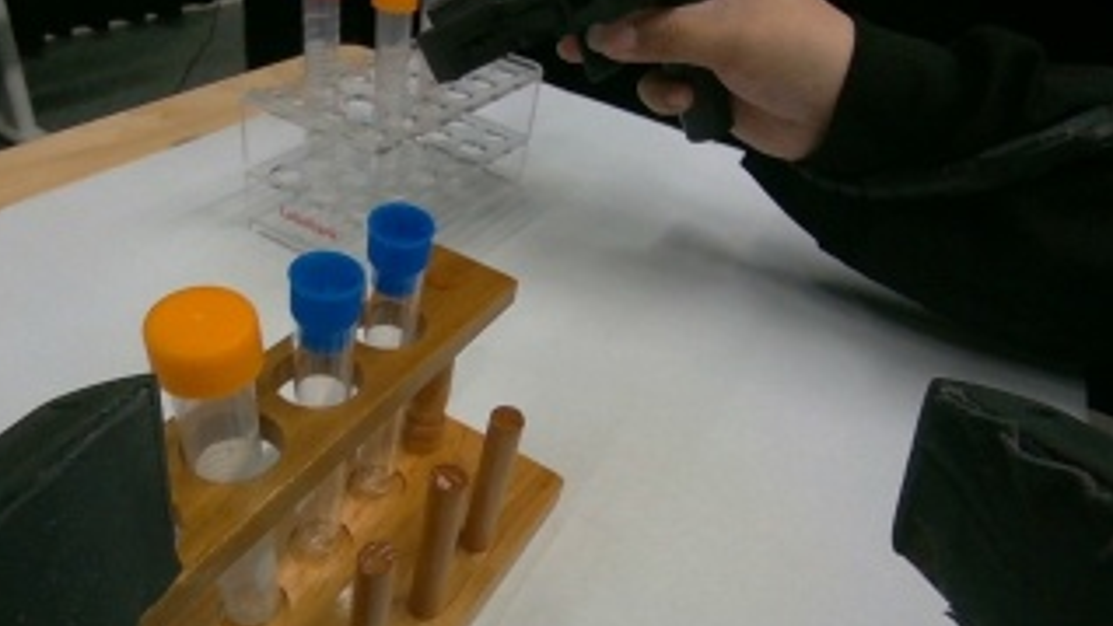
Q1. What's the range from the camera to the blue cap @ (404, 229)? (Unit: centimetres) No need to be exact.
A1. About 18 centimetres.

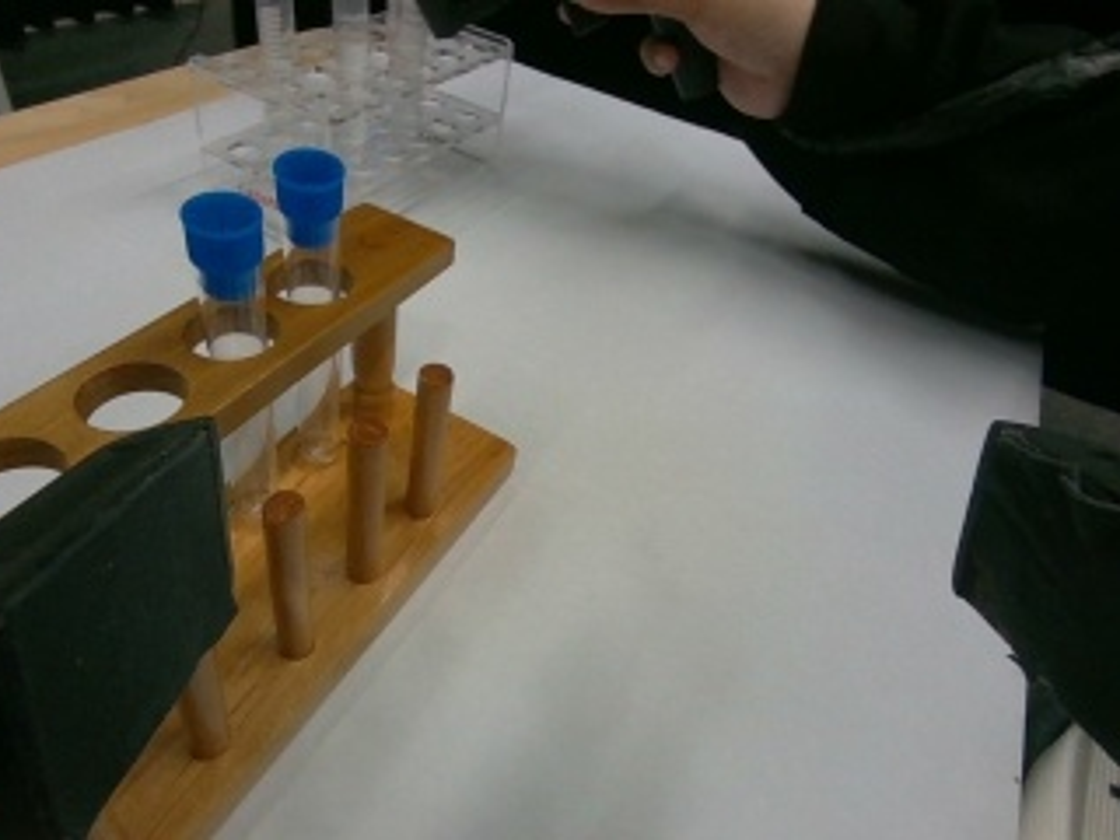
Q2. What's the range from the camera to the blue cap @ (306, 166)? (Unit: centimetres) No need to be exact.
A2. About 18 centimetres.

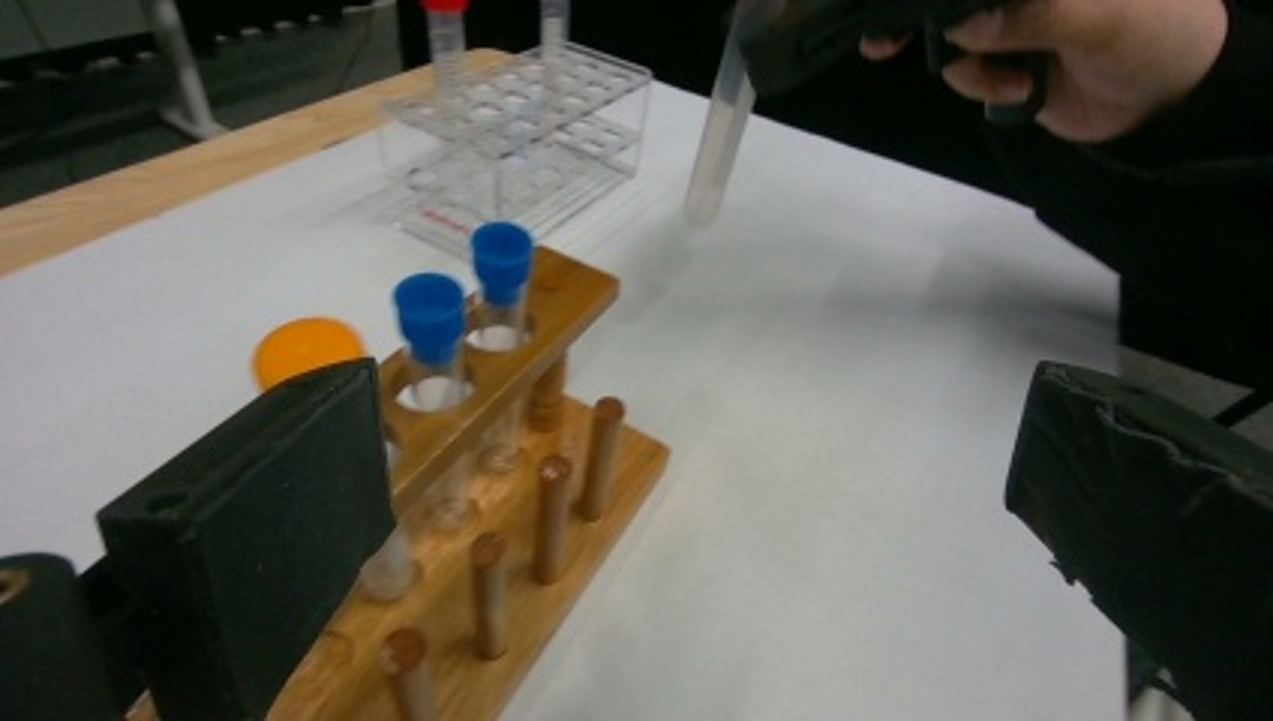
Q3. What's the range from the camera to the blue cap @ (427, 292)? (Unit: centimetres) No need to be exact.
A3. About 15 centimetres.

